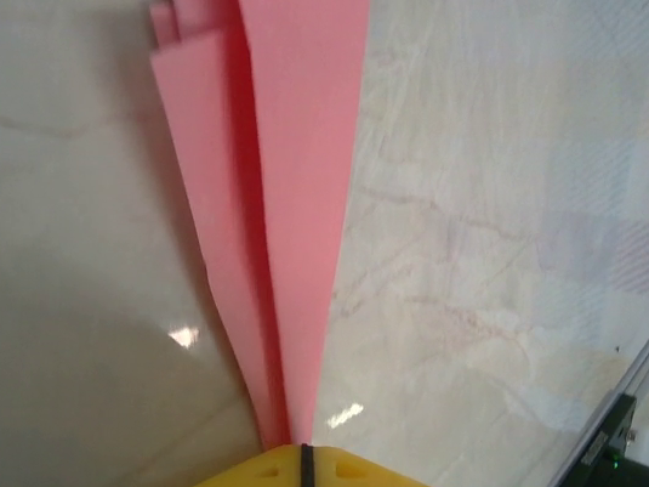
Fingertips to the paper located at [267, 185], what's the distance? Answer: Distance is 0.056 m.
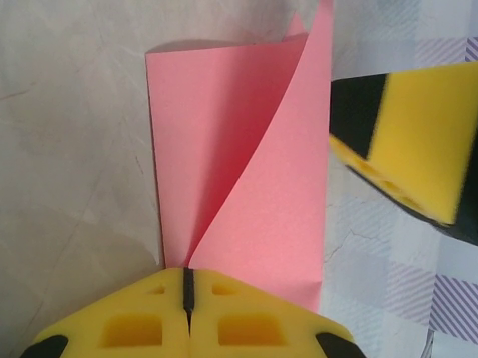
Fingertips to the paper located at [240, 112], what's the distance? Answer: Distance is 0.046 m.
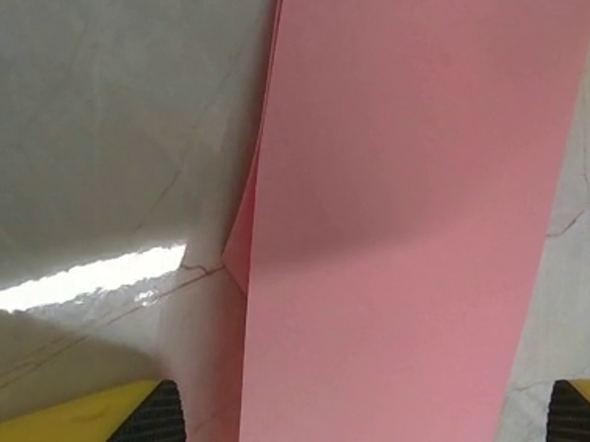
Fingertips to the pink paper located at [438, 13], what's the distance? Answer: Distance is 0.068 m.
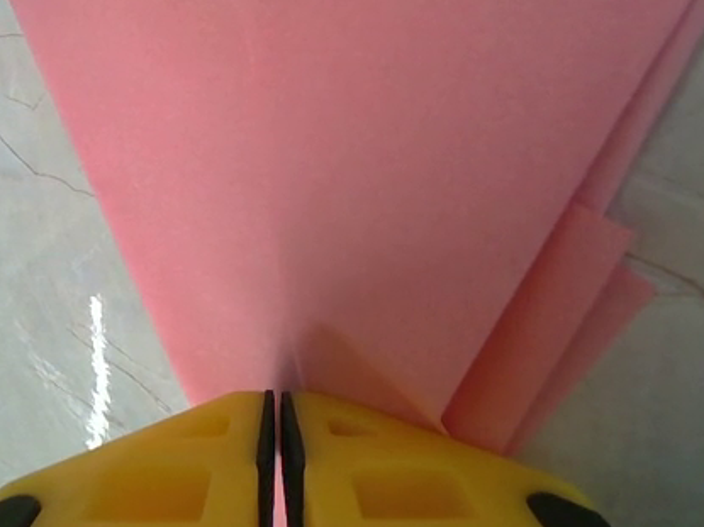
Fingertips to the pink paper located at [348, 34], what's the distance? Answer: Distance is 0.056 m.
